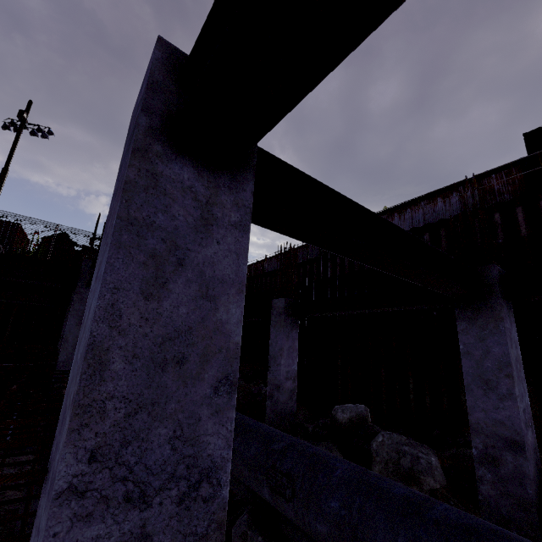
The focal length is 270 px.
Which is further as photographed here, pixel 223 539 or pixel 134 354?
pixel 223 539

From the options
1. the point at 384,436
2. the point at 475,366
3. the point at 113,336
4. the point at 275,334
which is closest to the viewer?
the point at 113,336

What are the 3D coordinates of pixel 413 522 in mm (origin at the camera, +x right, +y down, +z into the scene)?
(980, 1724, 1860)

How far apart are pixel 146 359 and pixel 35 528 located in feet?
2.61

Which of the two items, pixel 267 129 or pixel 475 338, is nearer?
pixel 267 129

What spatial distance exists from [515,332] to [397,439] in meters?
3.15

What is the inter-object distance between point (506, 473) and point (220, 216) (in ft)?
16.5

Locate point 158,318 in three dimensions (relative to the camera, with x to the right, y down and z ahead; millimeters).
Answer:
(-444, 186, 1073)

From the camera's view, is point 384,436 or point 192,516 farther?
point 384,436

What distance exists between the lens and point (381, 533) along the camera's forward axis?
1.92 metres

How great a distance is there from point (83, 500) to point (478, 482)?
16.7 feet

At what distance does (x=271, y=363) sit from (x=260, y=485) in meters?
4.95

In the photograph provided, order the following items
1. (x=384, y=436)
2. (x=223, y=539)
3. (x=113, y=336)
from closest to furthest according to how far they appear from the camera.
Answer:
(x=113, y=336) → (x=223, y=539) → (x=384, y=436)

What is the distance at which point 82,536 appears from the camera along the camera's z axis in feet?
2.71

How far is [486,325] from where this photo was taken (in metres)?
4.09

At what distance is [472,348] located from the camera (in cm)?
417

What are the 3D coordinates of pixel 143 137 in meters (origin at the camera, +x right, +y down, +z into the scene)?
(-0.55, -0.57, 1.17)

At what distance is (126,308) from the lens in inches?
39.8

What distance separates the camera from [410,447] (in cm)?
544

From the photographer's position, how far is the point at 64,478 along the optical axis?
83 centimetres

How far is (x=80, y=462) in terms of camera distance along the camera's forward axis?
2.80ft

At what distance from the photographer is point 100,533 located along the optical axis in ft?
2.80

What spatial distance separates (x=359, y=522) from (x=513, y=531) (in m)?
3.11
